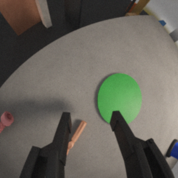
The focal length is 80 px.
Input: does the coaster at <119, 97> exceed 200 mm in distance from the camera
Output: no
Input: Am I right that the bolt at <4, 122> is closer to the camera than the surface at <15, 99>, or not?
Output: yes
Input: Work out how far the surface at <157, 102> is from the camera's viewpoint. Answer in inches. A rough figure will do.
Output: 6 in
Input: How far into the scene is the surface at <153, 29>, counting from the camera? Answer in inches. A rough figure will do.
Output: 8 in
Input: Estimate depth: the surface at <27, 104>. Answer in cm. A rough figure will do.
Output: 12 cm
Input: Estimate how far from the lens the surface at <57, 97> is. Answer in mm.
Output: 127 mm
